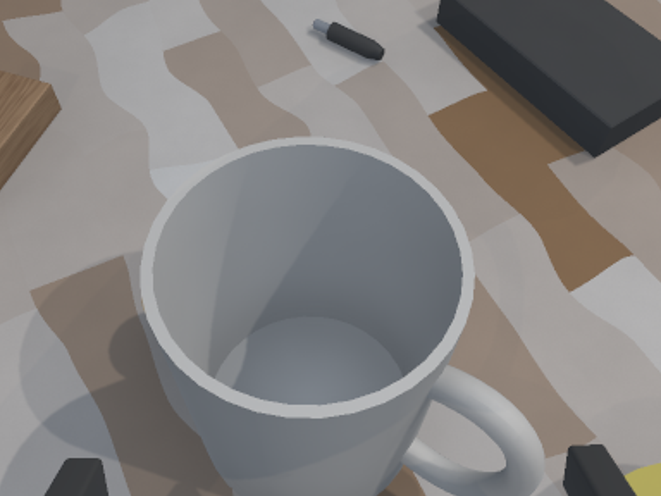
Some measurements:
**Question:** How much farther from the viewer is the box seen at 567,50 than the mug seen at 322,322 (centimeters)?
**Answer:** 7.2 centimetres

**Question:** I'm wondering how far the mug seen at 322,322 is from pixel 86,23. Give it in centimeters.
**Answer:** 22.8 centimetres

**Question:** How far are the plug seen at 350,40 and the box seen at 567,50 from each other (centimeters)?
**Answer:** 11.1 centimetres

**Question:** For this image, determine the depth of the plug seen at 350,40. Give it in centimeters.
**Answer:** 35.9 centimetres

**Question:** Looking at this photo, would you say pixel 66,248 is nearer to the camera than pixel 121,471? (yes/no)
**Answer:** no

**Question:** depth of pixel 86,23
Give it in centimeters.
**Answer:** 37.3 centimetres

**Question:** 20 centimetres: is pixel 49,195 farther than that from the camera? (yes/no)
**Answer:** yes

